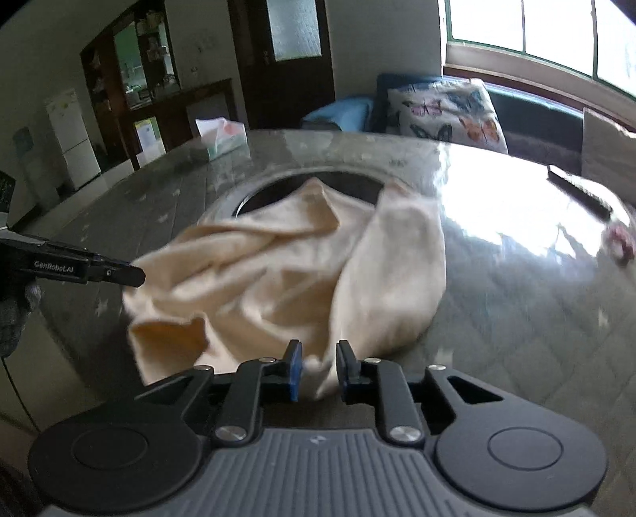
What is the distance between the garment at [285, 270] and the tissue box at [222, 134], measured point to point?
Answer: 0.498 m.
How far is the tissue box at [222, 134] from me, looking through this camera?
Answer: 0.626 m.
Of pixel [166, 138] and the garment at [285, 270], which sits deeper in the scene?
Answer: Pixel [166, 138].
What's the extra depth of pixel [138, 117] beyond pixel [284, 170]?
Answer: 1.573 m.
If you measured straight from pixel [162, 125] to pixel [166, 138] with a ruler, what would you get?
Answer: 0.177 m.
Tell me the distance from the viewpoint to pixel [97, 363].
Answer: 0.234 m.
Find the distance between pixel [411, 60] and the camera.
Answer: 1.598 m.
